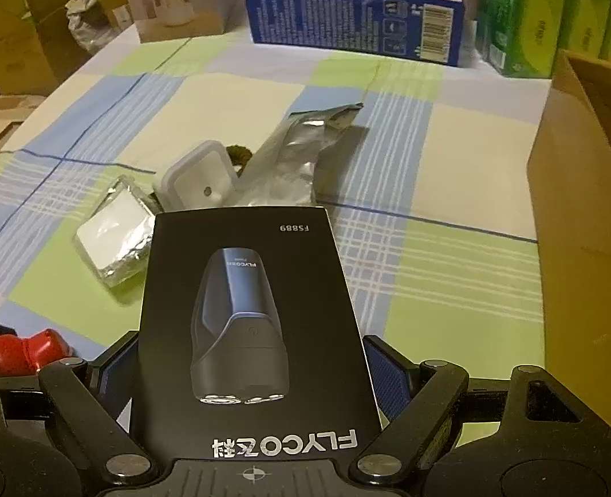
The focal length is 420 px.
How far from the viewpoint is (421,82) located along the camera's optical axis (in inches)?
18.30

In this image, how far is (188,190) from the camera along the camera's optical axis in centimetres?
30.8

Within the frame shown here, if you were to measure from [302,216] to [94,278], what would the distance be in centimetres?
22.0

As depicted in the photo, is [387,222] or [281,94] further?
[281,94]

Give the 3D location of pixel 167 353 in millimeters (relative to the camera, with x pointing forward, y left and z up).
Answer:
(124, 42, -32)

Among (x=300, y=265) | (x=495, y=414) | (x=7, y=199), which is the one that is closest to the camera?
(x=495, y=414)

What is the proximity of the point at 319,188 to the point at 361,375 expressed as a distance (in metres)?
0.26

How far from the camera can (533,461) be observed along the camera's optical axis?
0.184ft

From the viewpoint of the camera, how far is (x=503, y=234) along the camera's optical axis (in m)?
0.33

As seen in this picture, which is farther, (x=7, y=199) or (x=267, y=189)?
(x=7, y=199)

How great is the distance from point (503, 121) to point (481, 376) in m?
0.29

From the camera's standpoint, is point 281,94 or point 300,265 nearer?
point 300,265

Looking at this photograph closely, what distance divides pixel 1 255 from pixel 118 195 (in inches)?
5.72

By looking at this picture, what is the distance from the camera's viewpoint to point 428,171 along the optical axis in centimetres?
37.4

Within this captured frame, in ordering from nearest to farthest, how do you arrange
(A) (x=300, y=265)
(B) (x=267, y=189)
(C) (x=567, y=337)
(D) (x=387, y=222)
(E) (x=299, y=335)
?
(E) (x=299, y=335) < (A) (x=300, y=265) < (C) (x=567, y=337) < (B) (x=267, y=189) < (D) (x=387, y=222)

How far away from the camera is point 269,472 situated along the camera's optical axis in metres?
0.06

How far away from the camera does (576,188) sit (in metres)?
0.24

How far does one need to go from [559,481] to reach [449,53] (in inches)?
20.70

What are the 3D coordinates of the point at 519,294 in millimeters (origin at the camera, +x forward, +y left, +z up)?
(291, -160, -34)

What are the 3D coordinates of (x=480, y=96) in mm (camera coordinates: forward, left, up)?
(449, -207, 174)

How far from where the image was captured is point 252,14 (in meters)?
0.51

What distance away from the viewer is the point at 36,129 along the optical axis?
45.0cm

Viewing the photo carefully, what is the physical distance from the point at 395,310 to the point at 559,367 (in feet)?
0.39
